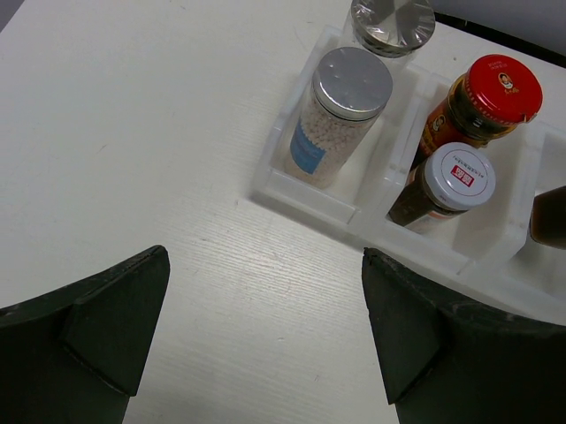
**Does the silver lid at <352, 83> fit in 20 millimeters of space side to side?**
no

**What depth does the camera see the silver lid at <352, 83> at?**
~24.5 centimeters

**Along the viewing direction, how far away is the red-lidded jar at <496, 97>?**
~27.7 centimeters

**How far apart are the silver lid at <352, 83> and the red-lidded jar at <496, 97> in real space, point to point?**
~12.8 centimeters

